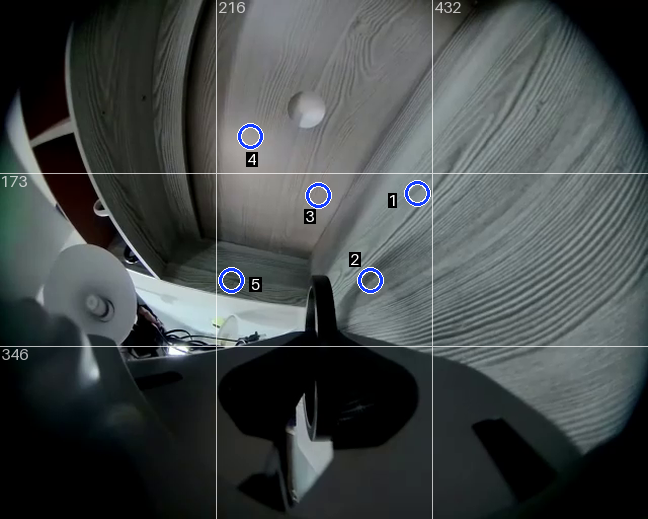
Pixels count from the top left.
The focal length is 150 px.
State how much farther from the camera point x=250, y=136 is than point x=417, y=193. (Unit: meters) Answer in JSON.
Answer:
{"value_m": 0.051}
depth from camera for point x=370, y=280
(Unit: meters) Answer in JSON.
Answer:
{"value_m": 0.170}
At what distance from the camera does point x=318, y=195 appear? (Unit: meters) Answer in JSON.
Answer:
{"value_m": 0.263}
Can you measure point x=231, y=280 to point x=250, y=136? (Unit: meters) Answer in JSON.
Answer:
{"value_m": 0.283}
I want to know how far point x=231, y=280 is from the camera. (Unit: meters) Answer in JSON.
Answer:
{"value_m": 0.312}
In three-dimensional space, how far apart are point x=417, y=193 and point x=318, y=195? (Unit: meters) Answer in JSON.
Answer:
{"value_m": 0.179}
